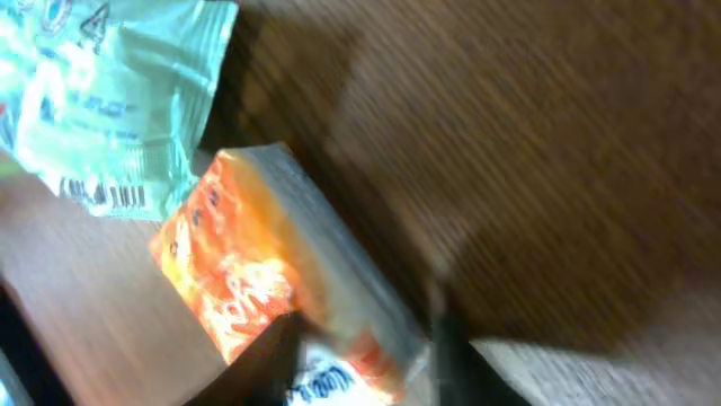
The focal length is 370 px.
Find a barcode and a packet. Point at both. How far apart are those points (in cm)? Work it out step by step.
Barcode: pixel (116, 196), depth ≈ 10.8 cm
Packet: pixel (278, 223), depth ≈ 9.0 cm
Gap in the image plane ≈ 5.3 cm
Depth gap = 10.8 − 9.0 = 1.8 cm
Distance = √(gap in the image plane² + depth gap²) = √(5.3² + 1.8²) = 5.6 cm
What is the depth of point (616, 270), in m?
0.078
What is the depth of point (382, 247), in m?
0.107
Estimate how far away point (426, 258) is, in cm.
10.1
